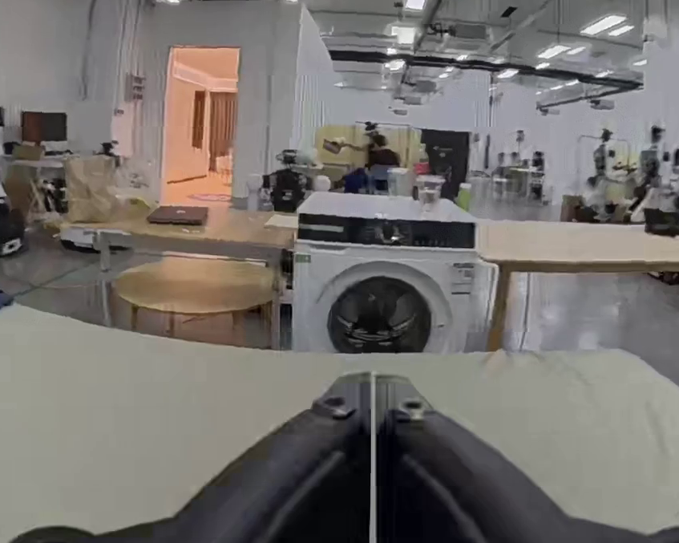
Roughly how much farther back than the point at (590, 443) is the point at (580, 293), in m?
2.77m
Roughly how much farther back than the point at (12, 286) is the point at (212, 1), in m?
2.98m
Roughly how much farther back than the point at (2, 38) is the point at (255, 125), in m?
2.28m
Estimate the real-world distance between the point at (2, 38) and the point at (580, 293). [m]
6.57m
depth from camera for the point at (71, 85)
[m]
5.22m
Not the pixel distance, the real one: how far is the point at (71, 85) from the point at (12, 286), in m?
3.94m
